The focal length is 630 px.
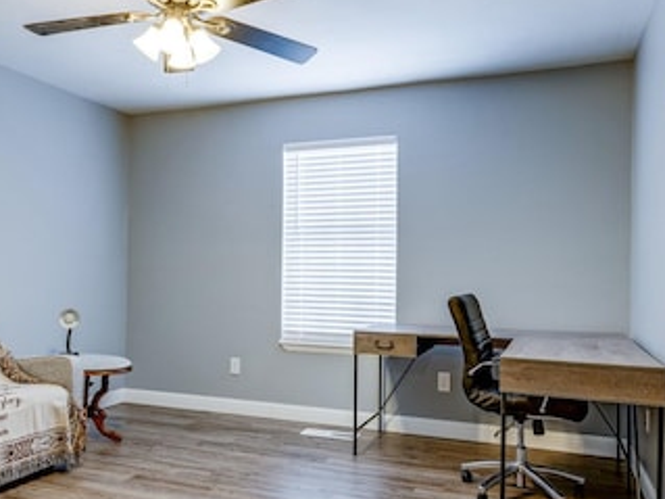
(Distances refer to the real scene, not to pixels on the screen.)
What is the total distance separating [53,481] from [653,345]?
301 cm

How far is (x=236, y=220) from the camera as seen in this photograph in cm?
481

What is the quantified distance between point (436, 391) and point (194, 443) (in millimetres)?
1609

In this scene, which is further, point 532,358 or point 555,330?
point 555,330

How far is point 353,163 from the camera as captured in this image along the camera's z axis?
450cm

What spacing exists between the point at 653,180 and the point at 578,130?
3.32 ft

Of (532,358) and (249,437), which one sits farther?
(249,437)

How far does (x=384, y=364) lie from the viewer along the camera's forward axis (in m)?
4.27

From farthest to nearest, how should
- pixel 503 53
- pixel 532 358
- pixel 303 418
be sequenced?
pixel 303 418 → pixel 503 53 → pixel 532 358

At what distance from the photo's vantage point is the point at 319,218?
181 inches

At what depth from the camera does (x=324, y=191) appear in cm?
458

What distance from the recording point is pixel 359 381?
4.37 m

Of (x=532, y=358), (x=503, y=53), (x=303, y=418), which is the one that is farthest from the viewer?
(x=303, y=418)

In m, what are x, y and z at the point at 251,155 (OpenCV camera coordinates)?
(-0.63, -0.71, 4.77)

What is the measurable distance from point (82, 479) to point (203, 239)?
2.17 meters

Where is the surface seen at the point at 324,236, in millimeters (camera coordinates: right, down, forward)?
(-68, -87, 4573)

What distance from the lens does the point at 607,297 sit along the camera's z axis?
12.8 ft

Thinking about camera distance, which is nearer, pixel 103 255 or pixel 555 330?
pixel 555 330

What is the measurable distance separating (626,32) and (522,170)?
97cm

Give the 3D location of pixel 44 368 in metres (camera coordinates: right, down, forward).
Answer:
(-1.63, 0.68, 3.45)

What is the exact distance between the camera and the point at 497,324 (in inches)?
162

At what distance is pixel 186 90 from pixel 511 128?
2.25 m

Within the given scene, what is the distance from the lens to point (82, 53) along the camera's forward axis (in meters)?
3.67
